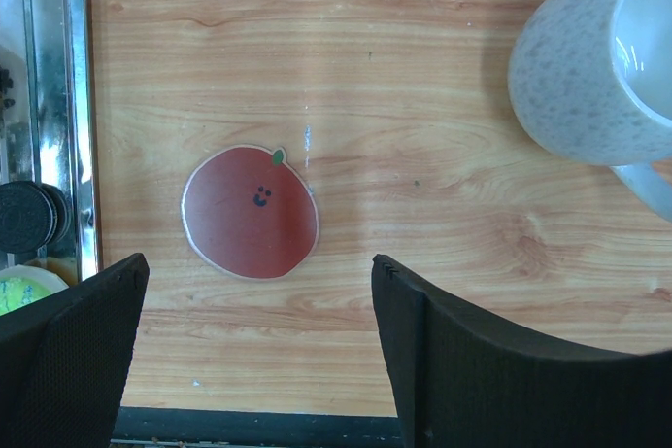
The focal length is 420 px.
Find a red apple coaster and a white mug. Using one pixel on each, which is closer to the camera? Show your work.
Red apple coaster: at (248, 204), depth ≈ 26.2 cm
White mug: at (602, 53), depth ≈ 16.2 cm
Comparison: 16.2 < 26.2
Closer: white mug
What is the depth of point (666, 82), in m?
0.216
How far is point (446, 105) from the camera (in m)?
0.248
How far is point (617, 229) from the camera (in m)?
0.248
